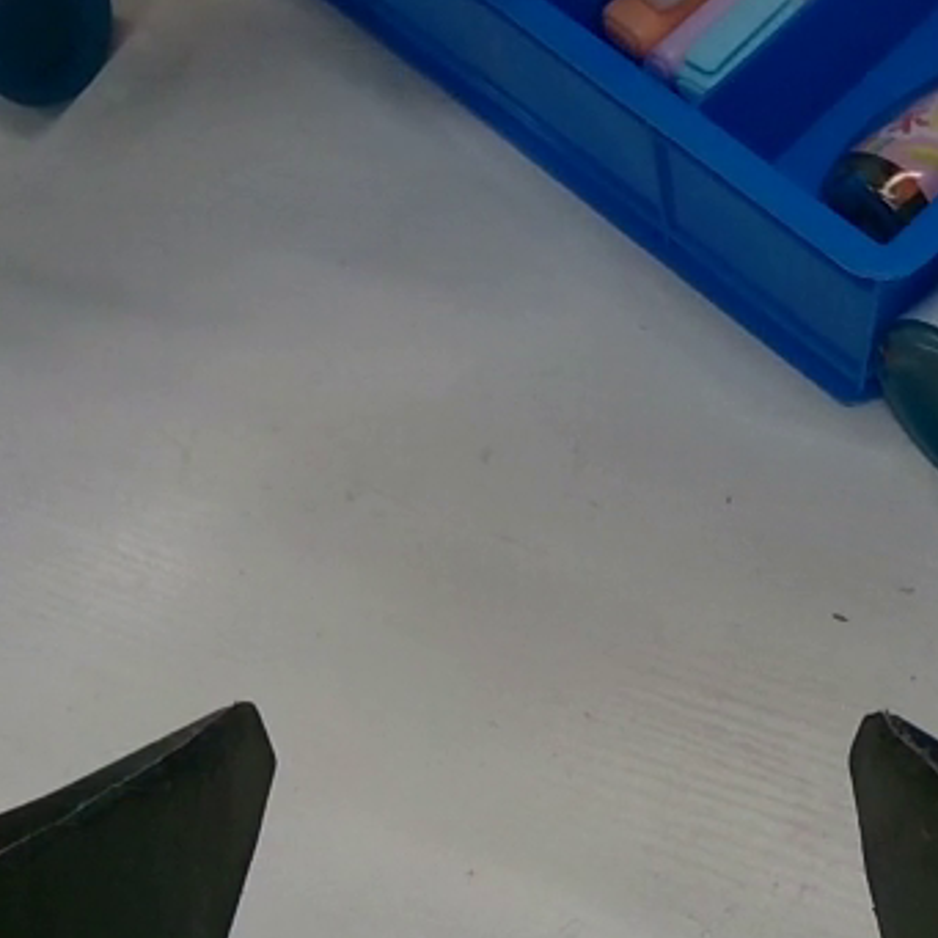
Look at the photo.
Operator: In the photo, is the blue tray at pixel (708, 180) further right or further left than the blue jar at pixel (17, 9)?
Robot: right
Operator: Pick the blue jar as your reference: is the pink-capped bottle to the left or to the right in the frame?
Robot: right
Operator: On the screen, to get to the blue jar, which vertical direction does the pink-capped bottle need to take?
Robot: up
Operator: which way does the blue jar move in the image to get to the blue tray at pixel (708, 180), up or down?
Robot: down
